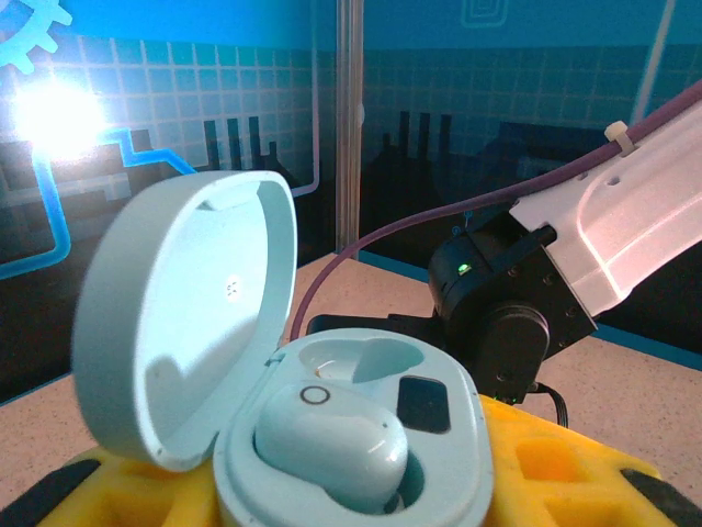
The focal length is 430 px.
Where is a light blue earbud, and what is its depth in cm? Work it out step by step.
Pixel: (323, 433)
Edge pixels: (266, 403), (401, 476)
Size in the image = sqrt((401 - 266)^2 + (476 - 403)^2) = 153 px
True size: about 2.1 cm
Depth = focal length * true size / size in the image = 430 * 2.1 / 153 = 5.9 cm
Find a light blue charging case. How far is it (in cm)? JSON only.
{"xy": [183, 306], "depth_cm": 6.6}
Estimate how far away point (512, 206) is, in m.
0.24
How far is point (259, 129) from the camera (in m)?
0.73
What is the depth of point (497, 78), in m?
0.68
